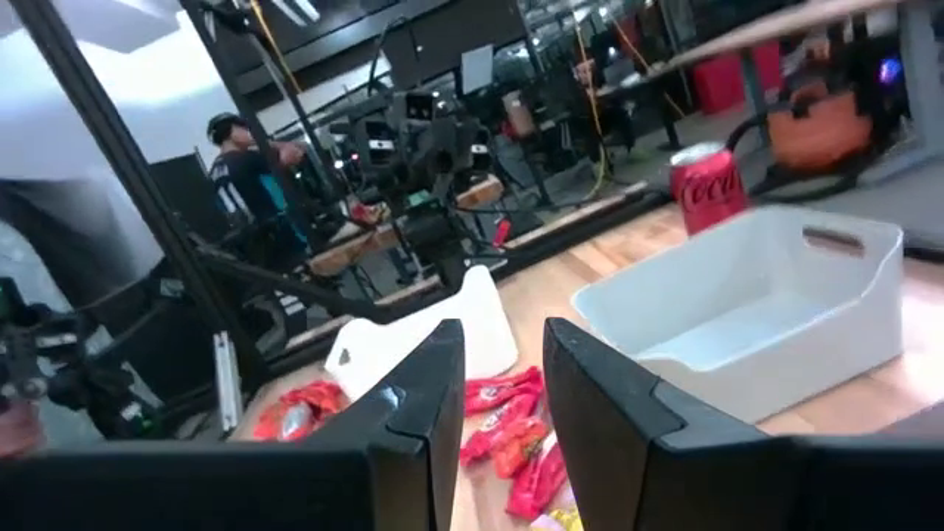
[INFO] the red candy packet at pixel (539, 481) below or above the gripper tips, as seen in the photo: below
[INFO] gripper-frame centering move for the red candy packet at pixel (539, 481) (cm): right by 3.6, down by 19.9
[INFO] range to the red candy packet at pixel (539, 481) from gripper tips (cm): 25.6
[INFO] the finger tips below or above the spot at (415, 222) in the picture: below
